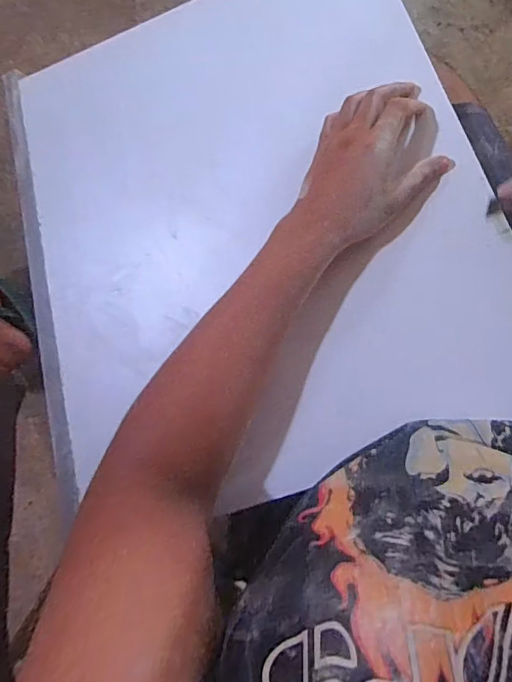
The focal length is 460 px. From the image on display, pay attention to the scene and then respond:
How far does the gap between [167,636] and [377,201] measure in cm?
32.0

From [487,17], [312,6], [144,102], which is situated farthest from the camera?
[487,17]

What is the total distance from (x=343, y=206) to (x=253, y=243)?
11.5 centimetres

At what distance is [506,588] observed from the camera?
10.56 inches

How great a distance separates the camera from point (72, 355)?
1.741 ft

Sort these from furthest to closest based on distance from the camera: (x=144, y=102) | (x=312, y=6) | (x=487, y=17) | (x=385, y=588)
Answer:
(x=487, y=17), (x=144, y=102), (x=312, y=6), (x=385, y=588)

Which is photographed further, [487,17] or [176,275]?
[487,17]

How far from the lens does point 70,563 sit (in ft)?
1.211

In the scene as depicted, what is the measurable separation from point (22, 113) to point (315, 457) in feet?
1.720

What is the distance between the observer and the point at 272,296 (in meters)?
0.390

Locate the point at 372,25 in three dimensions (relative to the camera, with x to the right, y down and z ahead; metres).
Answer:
(0.122, -0.335, 0.409)

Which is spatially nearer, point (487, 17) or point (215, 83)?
point (215, 83)

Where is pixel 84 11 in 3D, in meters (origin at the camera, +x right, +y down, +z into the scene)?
(-0.427, -0.824, 1.042)

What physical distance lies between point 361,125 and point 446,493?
11.80 inches

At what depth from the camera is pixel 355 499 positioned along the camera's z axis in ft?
1.192

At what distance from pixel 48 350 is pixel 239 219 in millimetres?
247

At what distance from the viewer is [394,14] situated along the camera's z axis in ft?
1.311

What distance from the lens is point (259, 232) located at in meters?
0.455

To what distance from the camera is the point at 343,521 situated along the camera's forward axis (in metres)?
0.346

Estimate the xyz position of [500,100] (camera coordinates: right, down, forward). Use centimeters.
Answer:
(54.4, -53.6, 86.1)

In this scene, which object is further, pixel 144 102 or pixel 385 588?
pixel 144 102

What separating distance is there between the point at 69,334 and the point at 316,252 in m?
0.291

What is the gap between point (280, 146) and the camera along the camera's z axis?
0.451 m
